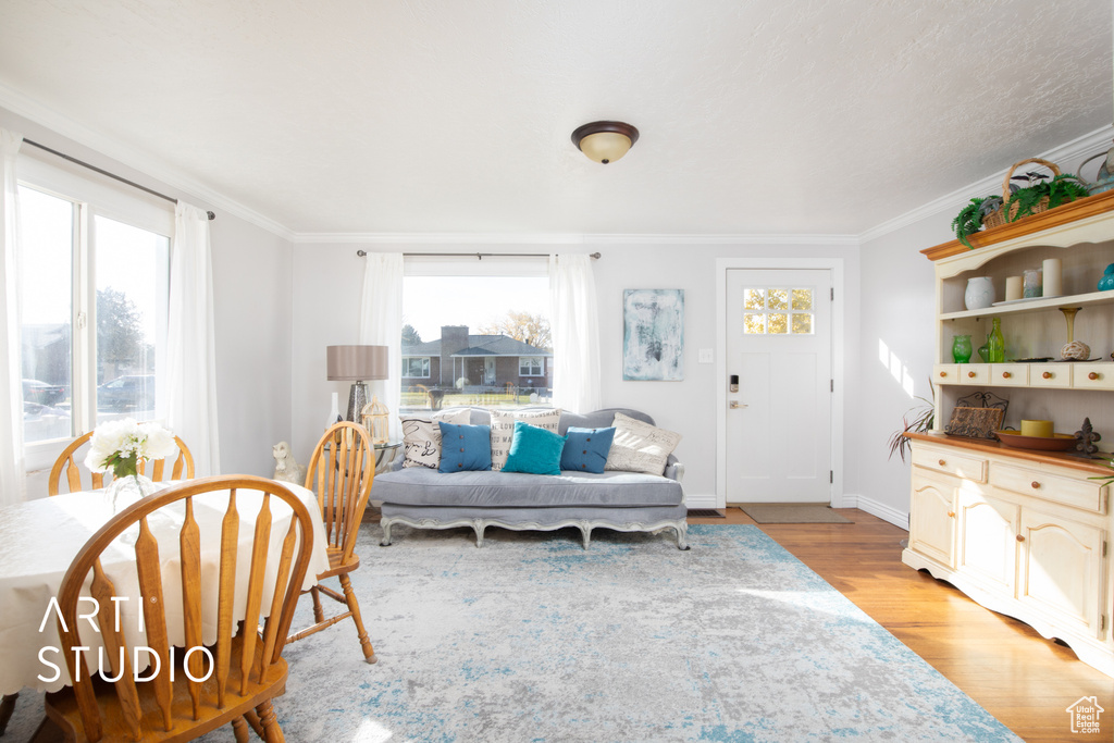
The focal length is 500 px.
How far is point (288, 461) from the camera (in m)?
4.062
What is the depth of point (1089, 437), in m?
2.406
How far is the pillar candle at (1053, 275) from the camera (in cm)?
252.9
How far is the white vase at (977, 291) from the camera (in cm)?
291.0
